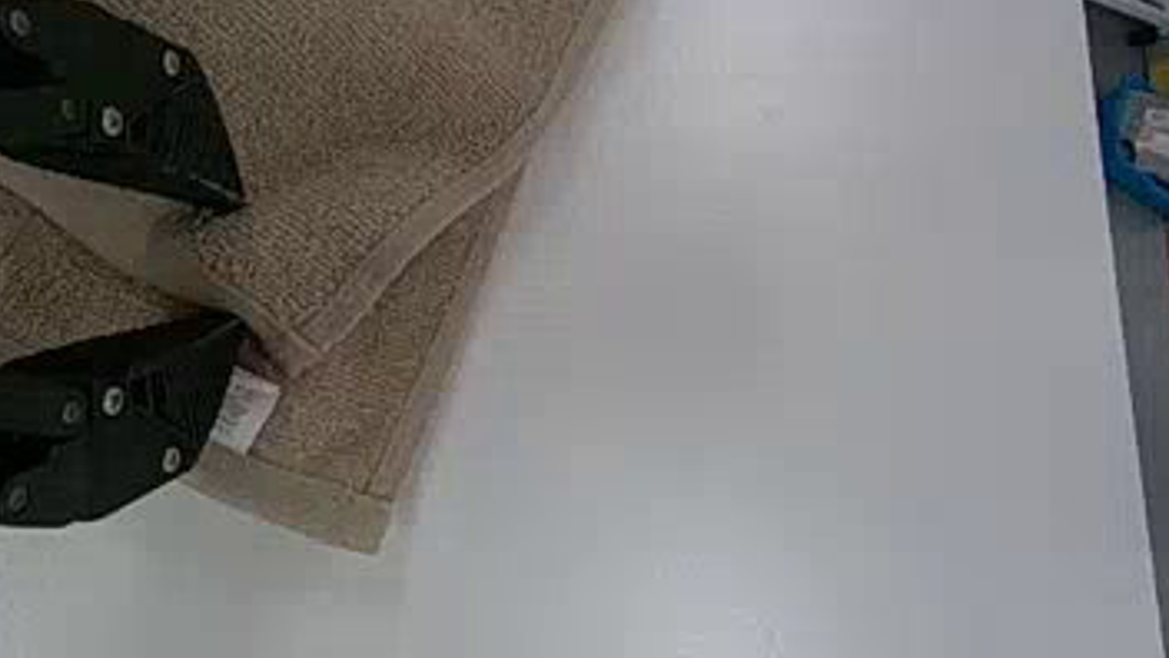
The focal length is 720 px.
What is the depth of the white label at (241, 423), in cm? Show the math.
True size ≈ 2.1 cm
Edge pixels: (232, 450), (259, 375)
Size in the image = √((259 − 232)² + (450 − 375)²) = 80 px
Depth = focal length × true size ÷ size in the image = 720 × 2.1 ÷ 80 = 18.9 cm
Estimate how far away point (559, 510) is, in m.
0.226
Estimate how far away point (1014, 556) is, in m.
0.278
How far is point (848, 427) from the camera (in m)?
0.267
